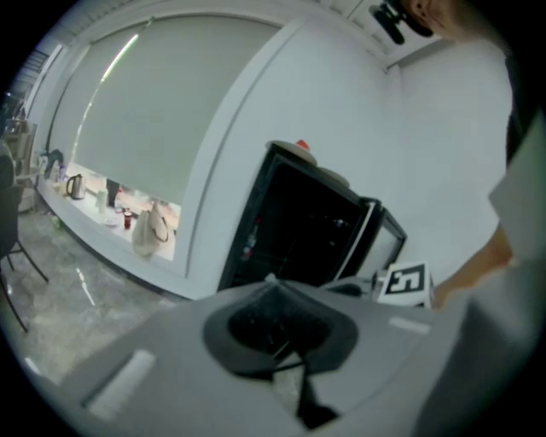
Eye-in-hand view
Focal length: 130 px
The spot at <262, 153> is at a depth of 59.7 cm.
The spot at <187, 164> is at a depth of 63.7 cm.
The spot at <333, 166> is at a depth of 66.6 cm.
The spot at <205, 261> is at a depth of 67.2 cm.
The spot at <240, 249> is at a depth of 30.1 cm.
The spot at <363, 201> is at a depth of 36.7 cm.
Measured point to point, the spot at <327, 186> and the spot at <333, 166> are 45.1 cm apart.
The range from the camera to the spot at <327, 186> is 31.9 cm.
